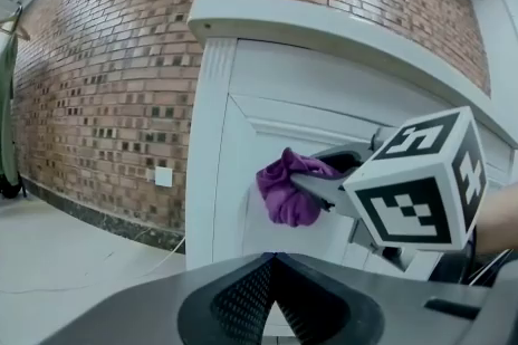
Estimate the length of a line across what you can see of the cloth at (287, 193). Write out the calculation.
True size ≈ 10.3 cm
Endpoints: (272, 221), (309, 156)
Size in pixels = sqrt((309 - 272)^2 + (221 - 156)^2) = 75 px
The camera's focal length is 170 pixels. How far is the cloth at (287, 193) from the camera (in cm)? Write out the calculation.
Distance = focal length * true size / size in pixels = 170 * 10.3 / 75 = 23.3 cm
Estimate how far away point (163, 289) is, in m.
0.057
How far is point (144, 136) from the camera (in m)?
0.683
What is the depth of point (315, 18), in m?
0.175
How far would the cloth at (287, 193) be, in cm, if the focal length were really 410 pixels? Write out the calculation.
Distance = focal length * true size / size in pixels = 410 * 10.3 / 75 = 56.3 cm
